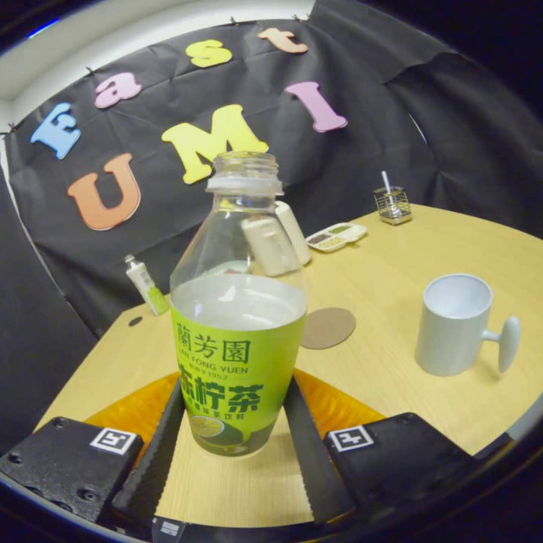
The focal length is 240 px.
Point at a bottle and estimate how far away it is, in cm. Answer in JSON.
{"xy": [237, 285], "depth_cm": 9.4}
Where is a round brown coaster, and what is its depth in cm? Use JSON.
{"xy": [331, 323], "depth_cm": 34.6}
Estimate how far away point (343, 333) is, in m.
0.31
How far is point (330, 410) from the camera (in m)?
0.09
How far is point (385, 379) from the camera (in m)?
0.20
